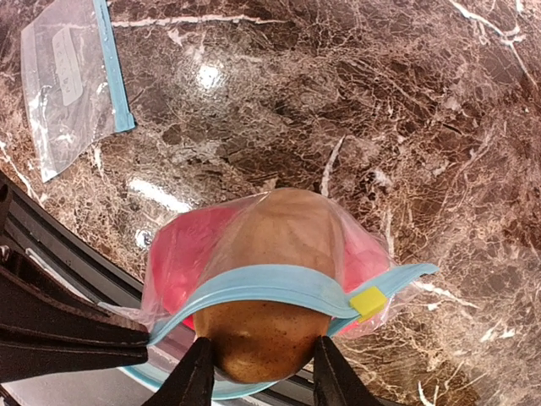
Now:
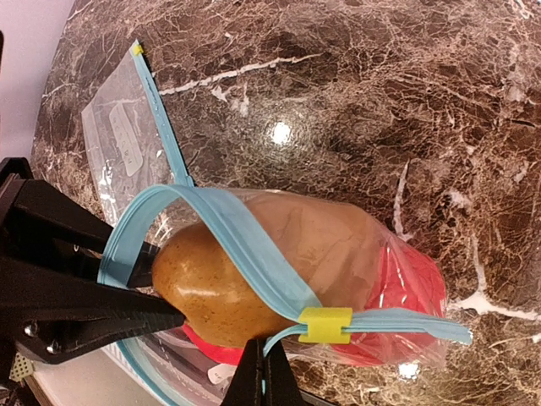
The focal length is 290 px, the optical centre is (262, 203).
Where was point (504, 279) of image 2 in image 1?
[409, 252]
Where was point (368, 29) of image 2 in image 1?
[337, 10]
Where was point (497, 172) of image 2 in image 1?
[420, 163]
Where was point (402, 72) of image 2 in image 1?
[357, 58]
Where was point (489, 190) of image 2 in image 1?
[410, 177]
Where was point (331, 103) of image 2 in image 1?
[284, 69]
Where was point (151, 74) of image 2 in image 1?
[107, 2]
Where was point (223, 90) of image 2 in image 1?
[180, 34]
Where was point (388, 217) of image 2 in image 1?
[316, 182]
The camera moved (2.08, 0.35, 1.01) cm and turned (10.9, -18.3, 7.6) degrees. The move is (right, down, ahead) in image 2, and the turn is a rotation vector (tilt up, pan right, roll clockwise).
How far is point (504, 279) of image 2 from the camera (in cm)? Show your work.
Same point in image 1: (409, 252)
Lens distortion: too large to triangulate
Depth by eye ≈ 13.0 cm
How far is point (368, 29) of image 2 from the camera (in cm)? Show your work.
Same point in image 1: (337, 10)
Lens distortion: too large to triangulate
Depth by eye ≈ 16.7 cm
